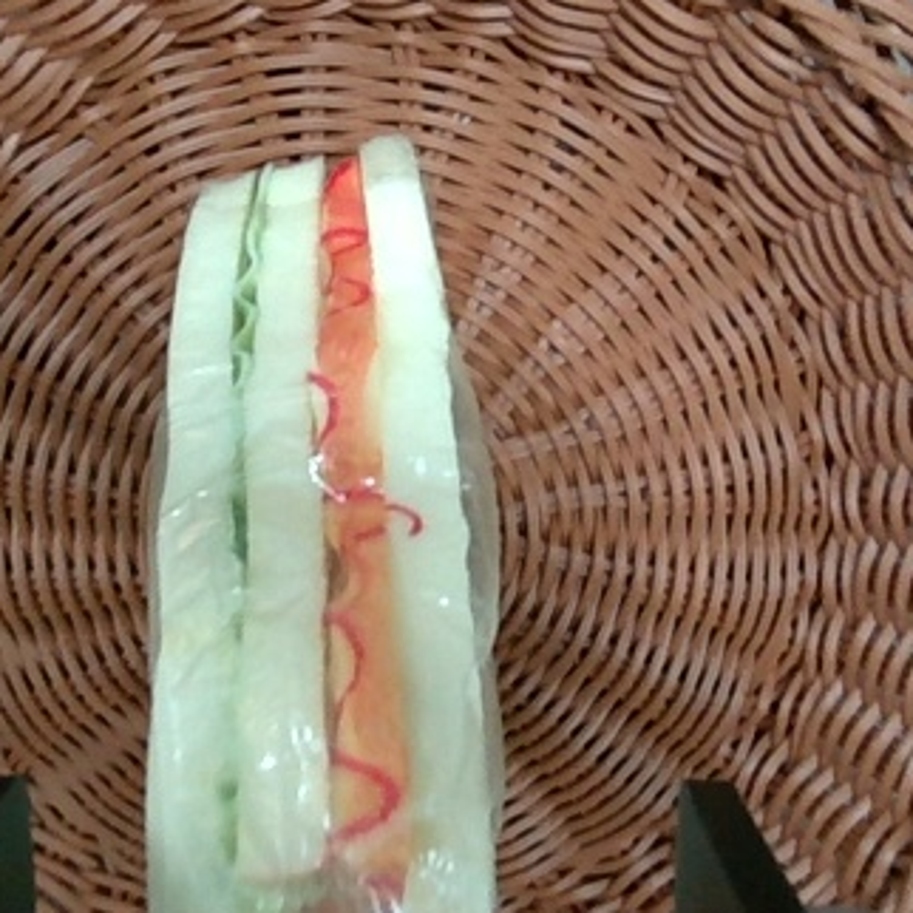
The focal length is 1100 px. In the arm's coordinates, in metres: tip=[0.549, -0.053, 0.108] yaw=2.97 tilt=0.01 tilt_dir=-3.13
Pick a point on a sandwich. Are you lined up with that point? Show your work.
Sandwich: pixel (318, 605)
Where the gripper would land: (362, 798)
Gap right in the image ≈ -0.006 m
Gap up in the image ≈ 0.028 m
Image right, in the arm's axes = (cos(yaw), sin(yaw)) = (cos(2.97), sin(2.97)) = (-0.985, 0.171)
Image up, in the arm's axes = (-sin(yaw), cos(yaw)) = (-0.171, -0.985)
Move = gap right × image right + gap up × image up = -0.006 × (-0.985, 0.171) + 0.028 × (-0.171, -0.985) = (0.001, -0.029) m
New position = tip + move = (0.549, -0.053) + (0.001, -0.029) = (0.550, -0.082) m
Distance to move = √(0.001² + (-0.029)²) = 0.029 m
Lined up (within 0.02 m)? 0.029 ≥ 0.02, so no
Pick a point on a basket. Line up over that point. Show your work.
Basket: pixel (806, 435)
Where the gripper would land: (362, 798)
Gap right in the image ≈ 0.098 m
Gap up in the image ≈ 0.037 m
Image right, in the arm's axes = (cos(yaw), sin(yaw)) = (cos(2.97), sin(2.97)) = (-0.985, 0.171)
Image up, in the arm's axes = (-sin(yaw), cos(yaw)) = (-0.171, -0.985)
Move = gap right × image right + gap up × image up = 0.098 × (-0.985, 0.171) + 0.037 × (-0.171, -0.985) = (-0.103, -0.020) m
New position = tip + move = (0.549, -0.053) + (-0.103, -0.020) = (0.446, -0.073) m
Distance to move = √((-0.103)² + (-0.020)²) = 0.105 m
Lined up to begin with (within 0.02 m)? 0.105 ≥ 0.02, so no
